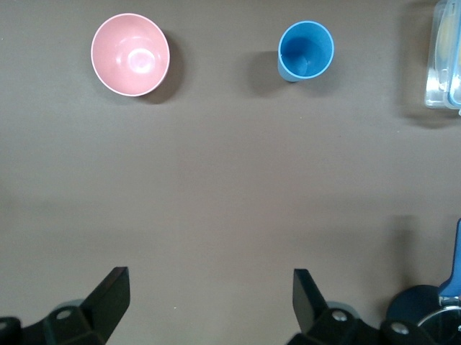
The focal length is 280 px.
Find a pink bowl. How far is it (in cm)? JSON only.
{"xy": [130, 50], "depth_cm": 51.5}
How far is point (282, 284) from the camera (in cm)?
58.5
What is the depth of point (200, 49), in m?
0.521
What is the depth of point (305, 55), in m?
0.508
